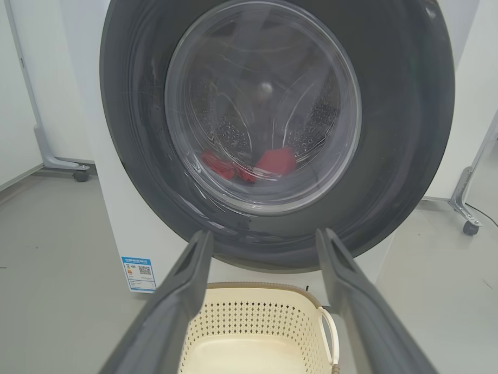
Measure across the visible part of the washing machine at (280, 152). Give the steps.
Actual span ≈ 51.9 cm
Edge pixels: (93, 152), (443, 152)
Span in the image = 443 - 93 = 350 px
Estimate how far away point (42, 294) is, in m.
0.61
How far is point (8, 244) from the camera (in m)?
0.73
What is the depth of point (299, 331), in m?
0.53
